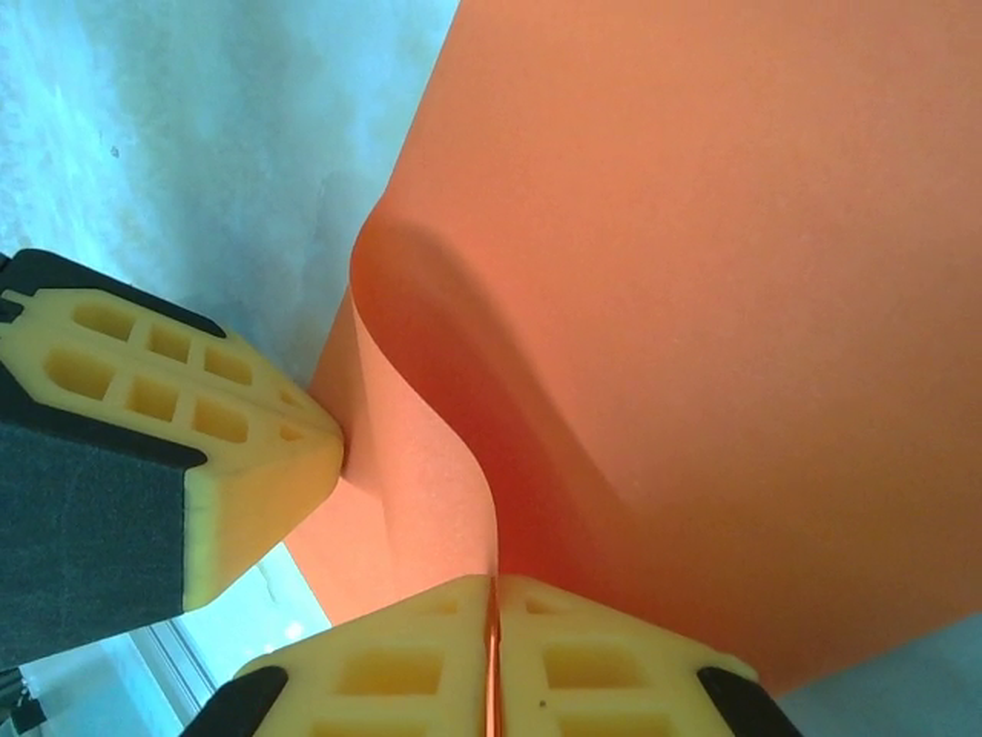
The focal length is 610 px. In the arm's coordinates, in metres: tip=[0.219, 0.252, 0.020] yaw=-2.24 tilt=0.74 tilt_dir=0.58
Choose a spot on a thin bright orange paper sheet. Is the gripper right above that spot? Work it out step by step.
Thin bright orange paper sheet: pixel (652, 361)
Going straight down, the gripper lands at: (540, 571)
Error right in the image: about 0.017 m
Error up in the image: about 0.039 m
Image right, in the arm's axes = (cos(yaw), sin(yaw)) = (cos(-2.24), sin(-2.24)) = (-0.620, -0.784)
Image up, in the arm's axes = (-sin(yaw), cos(yaw)) = (0.784, -0.620)
Move = error right * image right + error up * image up = 0.017 * (-0.620, -0.784) + 0.039 * (0.784, -0.620) = (0.020, -0.038) m
Target = tip + move = (0.219, 0.252) + (0.020, -0.038) = (0.239, 0.214) m
Distance to move = sqrt(0.020^2 + (-0.038)^2) = 0.043 m
Lined up (within 0.02 m)? 0.043 >= 0.02, so no
